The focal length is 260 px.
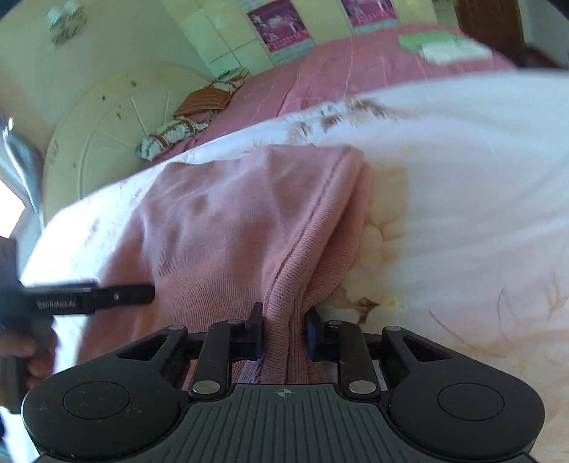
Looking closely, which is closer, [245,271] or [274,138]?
[245,271]

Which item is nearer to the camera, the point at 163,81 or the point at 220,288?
the point at 220,288

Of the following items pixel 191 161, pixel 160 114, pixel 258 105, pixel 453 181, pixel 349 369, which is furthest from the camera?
pixel 160 114

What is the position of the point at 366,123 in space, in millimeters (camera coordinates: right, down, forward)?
(80, -123, 234)

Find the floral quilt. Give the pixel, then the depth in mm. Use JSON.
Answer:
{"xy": [462, 185], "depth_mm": 150}

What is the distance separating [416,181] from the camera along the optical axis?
17.1cm

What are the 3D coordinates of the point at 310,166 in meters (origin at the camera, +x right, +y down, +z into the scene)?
(0.017, -0.053, 0.169)

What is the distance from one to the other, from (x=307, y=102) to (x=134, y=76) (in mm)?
1327

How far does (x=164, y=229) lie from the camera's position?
0.204m

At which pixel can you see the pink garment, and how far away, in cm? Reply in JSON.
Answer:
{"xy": [228, 228], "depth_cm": 16.9}

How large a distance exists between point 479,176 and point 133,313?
0.277 metres

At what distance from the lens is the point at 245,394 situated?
0.056 m

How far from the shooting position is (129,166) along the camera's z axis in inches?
51.87

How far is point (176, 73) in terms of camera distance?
64.29 inches

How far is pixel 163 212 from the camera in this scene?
0.220 m

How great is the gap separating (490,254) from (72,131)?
1.622 m

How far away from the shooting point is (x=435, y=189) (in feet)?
0.525

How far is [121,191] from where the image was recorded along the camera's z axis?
50.5 cm

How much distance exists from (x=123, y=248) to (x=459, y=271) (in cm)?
25.4
